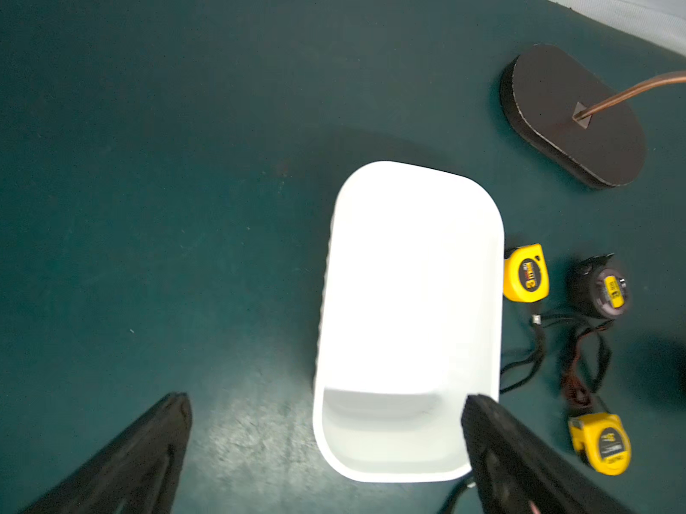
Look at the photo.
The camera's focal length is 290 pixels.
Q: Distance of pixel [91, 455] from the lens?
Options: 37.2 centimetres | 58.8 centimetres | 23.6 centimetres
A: 23.6 centimetres
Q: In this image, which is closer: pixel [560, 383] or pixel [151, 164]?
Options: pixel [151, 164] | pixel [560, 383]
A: pixel [151, 164]
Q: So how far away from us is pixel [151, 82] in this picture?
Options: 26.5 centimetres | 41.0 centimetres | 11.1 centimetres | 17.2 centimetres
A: 26.5 centimetres
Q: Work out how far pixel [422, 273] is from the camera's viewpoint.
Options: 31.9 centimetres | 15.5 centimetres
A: 31.9 centimetres
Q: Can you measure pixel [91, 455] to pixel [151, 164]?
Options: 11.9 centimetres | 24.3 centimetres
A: 24.3 centimetres
